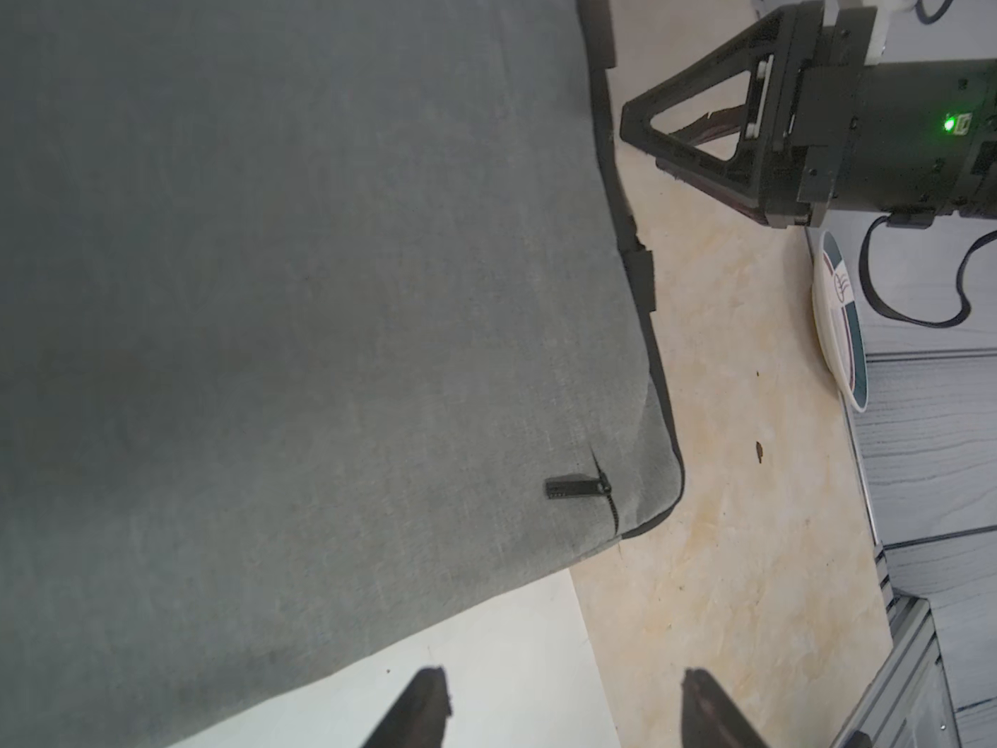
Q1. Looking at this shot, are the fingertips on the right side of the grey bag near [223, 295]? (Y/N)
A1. Y

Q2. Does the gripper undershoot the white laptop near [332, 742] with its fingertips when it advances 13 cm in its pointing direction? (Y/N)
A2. N

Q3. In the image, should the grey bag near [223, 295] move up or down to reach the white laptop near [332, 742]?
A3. down

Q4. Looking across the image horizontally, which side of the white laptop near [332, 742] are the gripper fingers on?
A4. right

